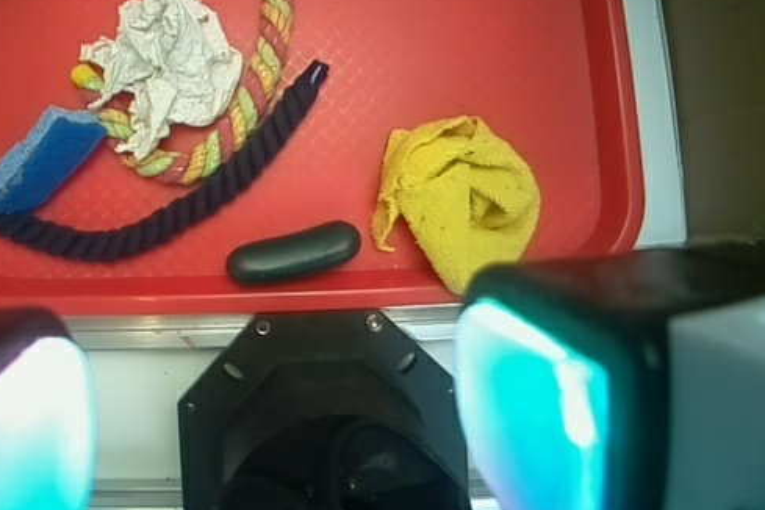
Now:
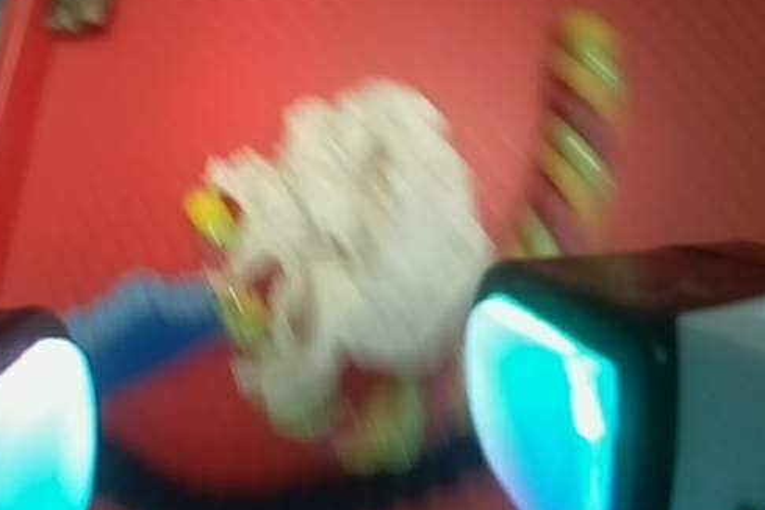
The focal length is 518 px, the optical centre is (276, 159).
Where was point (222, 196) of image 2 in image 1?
[91, 65]
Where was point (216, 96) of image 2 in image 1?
[76, 14]
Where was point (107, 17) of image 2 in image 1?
out of view
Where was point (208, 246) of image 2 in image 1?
[89, 93]
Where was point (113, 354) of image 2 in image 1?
[44, 161]
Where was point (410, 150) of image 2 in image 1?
[183, 8]
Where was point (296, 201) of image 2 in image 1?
[131, 50]
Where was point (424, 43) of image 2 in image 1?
out of view
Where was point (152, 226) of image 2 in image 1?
[52, 97]
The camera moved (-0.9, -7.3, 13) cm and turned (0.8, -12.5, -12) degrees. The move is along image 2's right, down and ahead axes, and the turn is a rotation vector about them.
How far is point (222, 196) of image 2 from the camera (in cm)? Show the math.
Match in image 1: (91, 65)
Lens distortion: small
Corrected for the turn = (91, 65) rotated by (-0.8, 12.5, 12) degrees = (232, 54)
Shift in y = 54 - 196 = -142 px
Pixels from centre = 54 - 159 = -105 px
Depth = (focal length · move down - pixels from centre · move ahead) / shift = (518 · (-7.3) - (-105) · 13) / (-142) = (-3781.4 - (-1365)) / (-142) = -2416.4 / (-142) = 17.0 cm
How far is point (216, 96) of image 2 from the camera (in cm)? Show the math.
Match in image 1: (76, 14)
Lens distortion: small
Corrected for the turn = (76, 14) rotated by (-0.8, 12.5, 12) degrees = (228, 4)
Shift in y = 4 - 96 = -92 px
Pixels from centre = 4 - 159 = -155 px
Depth = (focal length · move down - pixels from centre · move ahead) / shift = (518 · (-7.3) - (-155) · 13) / (-92) = (-3781.4 - (-2015)) / (-92) = -1766.4 / (-92) = 19.2 cm
